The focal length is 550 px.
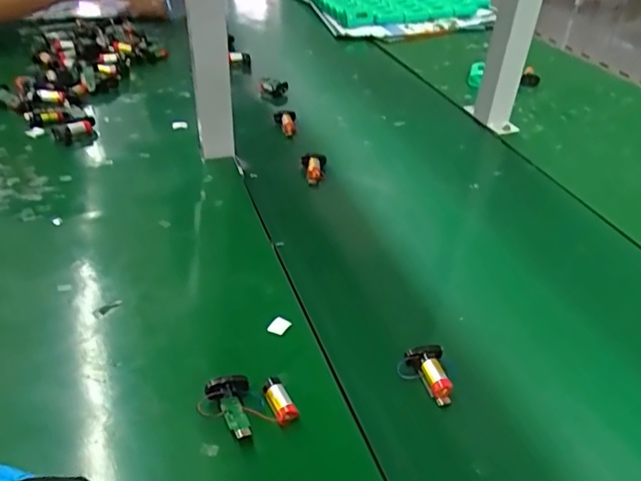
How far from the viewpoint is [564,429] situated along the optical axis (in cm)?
44.7

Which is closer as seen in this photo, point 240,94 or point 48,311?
point 48,311

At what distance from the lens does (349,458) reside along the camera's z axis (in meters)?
0.459

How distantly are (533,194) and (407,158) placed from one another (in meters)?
0.178

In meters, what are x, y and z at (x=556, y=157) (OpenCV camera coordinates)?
(0.334, -0.118, 0.775)

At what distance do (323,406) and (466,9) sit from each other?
120.6 centimetres

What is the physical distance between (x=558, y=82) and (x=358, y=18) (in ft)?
1.528

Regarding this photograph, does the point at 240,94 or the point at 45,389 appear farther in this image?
the point at 240,94

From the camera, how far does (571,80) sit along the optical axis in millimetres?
1006

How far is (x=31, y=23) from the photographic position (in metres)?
1.041

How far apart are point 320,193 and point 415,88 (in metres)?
0.377

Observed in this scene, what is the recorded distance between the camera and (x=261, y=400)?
1.411 ft

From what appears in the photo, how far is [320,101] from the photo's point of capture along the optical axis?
887 mm

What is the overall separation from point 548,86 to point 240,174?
623 mm

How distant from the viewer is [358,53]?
1.163 metres

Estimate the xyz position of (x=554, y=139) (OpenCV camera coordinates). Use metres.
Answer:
(0.354, -0.152, 0.825)

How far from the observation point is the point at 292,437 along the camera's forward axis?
452 millimetres

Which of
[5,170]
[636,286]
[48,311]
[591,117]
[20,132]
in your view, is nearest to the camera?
[48,311]

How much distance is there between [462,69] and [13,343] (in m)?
0.905

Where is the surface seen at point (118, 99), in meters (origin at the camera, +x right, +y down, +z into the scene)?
(-0.323, -0.225, 0.873)

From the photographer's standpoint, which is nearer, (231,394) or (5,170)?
(231,394)

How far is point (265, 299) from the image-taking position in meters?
0.511

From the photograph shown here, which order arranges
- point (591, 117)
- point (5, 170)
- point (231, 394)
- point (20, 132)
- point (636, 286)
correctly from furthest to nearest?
point (591, 117), point (20, 132), point (5, 170), point (636, 286), point (231, 394)
